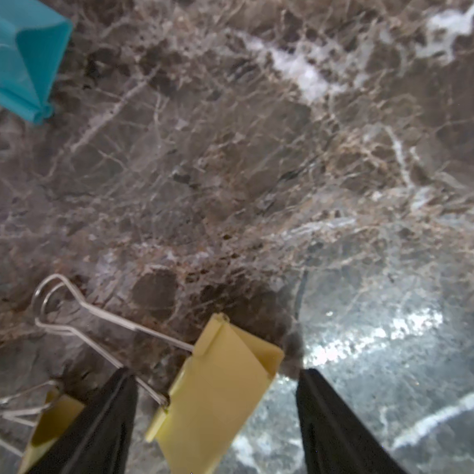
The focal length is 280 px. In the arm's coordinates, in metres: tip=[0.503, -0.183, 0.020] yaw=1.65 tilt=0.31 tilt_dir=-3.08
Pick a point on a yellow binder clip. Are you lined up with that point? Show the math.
Yellow binder clip: at (219, 387)
Going straight down, the gripper lands at: (217, 382)
Offset right in the image ≈ 0.001 m
Offset up in the image ≈ 0.003 m
Image right, in the arm's axes = (cos(yaw), sin(yaw)) = (cos(1.65), sin(1.65)) = (-0.079, 0.997)
Image up, in the arm's axes = (-sin(yaw), cos(yaw)) = (-0.997, -0.079)
Move = offset right × image right + offset up × image up = 0.001 × (-0.079, 0.997) + 0.003 × (-0.997, -0.079) = (-0.003, 0.001) m
Goal = tip + move = (0.503, -0.183) + (-0.003, 0.001) = (0.500, -0.182) m
Distance to move = √((-0.003)² + 0.001²) = 0.003 m
Lined up (within 0.02 m)? 0.003 < 0.02, so yes
